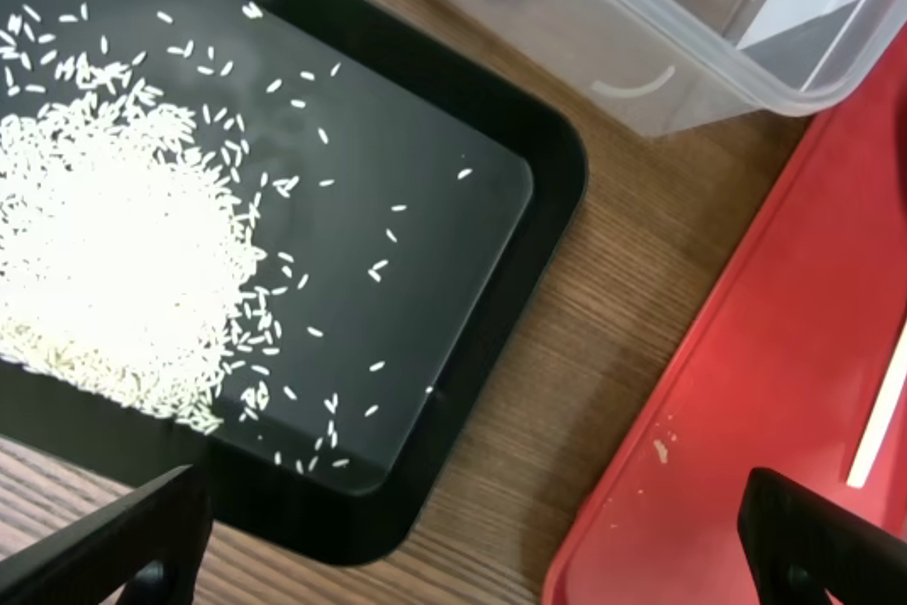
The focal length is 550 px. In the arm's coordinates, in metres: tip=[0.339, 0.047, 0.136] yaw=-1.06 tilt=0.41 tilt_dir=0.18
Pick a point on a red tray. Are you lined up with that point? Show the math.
Red tray: at (762, 399)
Spot straight below the gripper: (428, 356)
Error right in the image ≈ 0.161 m
Error up in the image ≈ -0.024 m
Image right, in the arm's axes = (cos(yaw), sin(yaw)) = (cos(-1.06), sin(-1.06)) = (0.489, -0.872)
Image up, in the arm's axes = (-sin(yaw), cos(yaw)) = (0.872, 0.489)
Move = error right × image right + error up × image up = 0.161 × (0.489, -0.872) + (-0.024) × (0.872, 0.489) = (0.058, -0.152) m
New position = tip + move = (0.339, 0.047) + (0.058, -0.152) = (0.397, -0.105) m
Distance to move = √(0.058² + (-0.152)²) = 0.163 m
Lined up (within 0.02 m)? 0.163 ≥ 0.02, so no
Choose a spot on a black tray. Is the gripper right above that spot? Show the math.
Black tray: at (422, 116)
Spot straight below the gripper: (428, 356)
Error right in the image ≈ -0.003 m
Error up in the image ≈ 0.100 m
Image right, in the arm's axes = (cos(yaw), sin(yaw)) = (cos(-1.06), sin(-1.06)) = (0.489, -0.872)
Image up, in the arm's axes = (-sin(yaw), cos(yaw)) = (0.872, 0.489)
Move = error right × image right + error up × image up = -0.003 × (0.489, -0.872) + 0.100 × (0.872, 0.489) = (0.086, 0.052) m
New position = tip + move = (0.339, 0.047) + (0.086, 0.052) = (0.425, 0.099) m
Distance to move = √(0.086² + 0.052²) = 0.100 m
Lined up (within 0.02 m)? 0.100 ≥ 0.02, so no
